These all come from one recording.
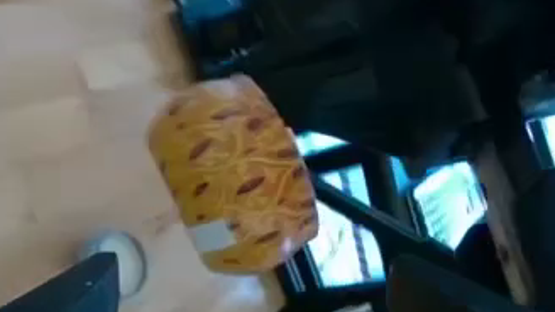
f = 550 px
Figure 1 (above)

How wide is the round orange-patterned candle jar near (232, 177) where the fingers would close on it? 3.8 centimetres
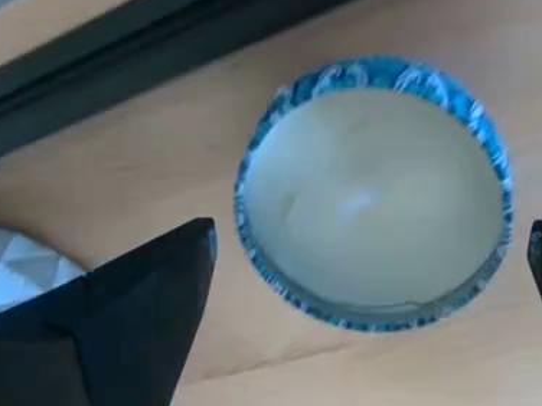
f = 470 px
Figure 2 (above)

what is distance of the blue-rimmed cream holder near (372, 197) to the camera 10.3 centimetres
